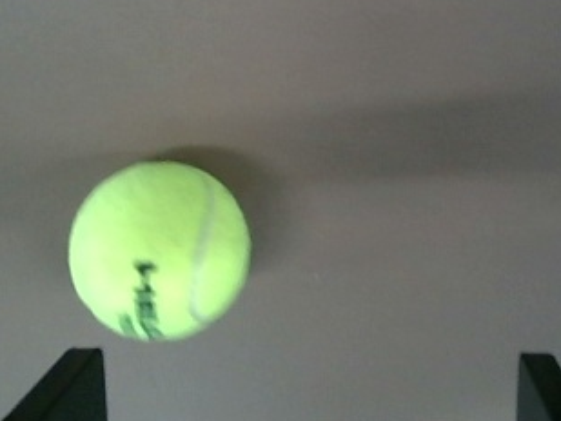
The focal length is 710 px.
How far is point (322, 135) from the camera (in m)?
0.294
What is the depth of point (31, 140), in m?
0.282
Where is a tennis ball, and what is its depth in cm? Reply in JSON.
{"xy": [160, 251], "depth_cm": 24.2}
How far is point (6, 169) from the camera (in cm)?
28.6
